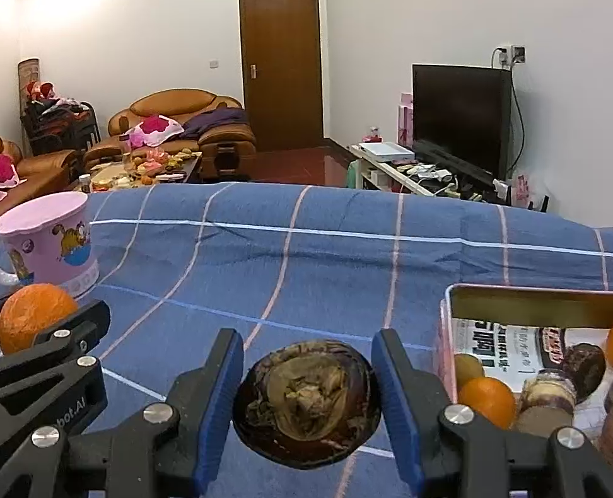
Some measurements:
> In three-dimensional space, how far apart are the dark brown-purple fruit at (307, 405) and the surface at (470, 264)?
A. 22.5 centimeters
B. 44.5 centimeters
A.
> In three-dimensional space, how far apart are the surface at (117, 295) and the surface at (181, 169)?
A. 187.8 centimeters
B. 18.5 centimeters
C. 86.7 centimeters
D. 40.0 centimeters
A.
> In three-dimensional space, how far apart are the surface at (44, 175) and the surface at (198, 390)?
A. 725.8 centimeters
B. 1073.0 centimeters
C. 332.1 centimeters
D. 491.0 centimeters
C.
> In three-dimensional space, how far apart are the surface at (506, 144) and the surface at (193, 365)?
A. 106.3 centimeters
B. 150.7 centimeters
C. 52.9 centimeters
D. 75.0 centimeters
B.
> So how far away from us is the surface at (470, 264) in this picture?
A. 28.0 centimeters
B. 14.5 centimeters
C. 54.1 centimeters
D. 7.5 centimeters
A.
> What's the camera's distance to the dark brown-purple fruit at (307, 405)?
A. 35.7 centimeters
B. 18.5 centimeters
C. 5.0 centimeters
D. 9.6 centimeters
D.
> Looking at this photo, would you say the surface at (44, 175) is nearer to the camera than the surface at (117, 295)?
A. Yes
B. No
B.
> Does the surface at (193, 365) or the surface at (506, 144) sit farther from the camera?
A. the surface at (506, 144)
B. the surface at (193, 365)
A.
